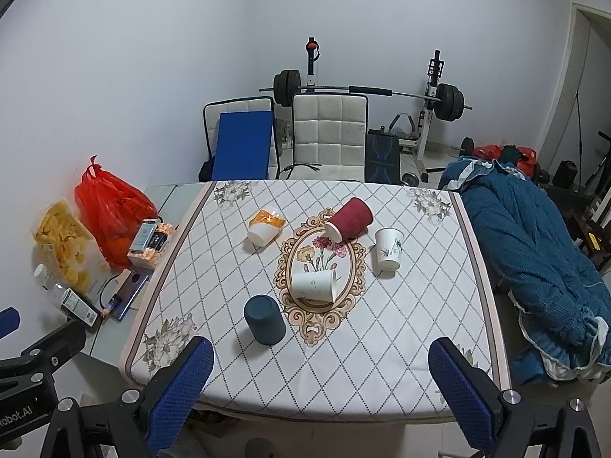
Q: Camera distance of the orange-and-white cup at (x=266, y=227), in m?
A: ~0.647 m
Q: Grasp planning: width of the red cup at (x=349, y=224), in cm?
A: ~8.1 cm
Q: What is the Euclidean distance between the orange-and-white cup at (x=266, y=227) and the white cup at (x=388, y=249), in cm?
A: ~29.5 cm
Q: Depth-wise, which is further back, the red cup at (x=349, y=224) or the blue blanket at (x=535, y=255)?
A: the blue blanket
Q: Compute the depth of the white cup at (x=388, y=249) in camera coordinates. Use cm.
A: ~60.1 cm
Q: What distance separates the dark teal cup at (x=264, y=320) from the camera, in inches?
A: ~17.8 in
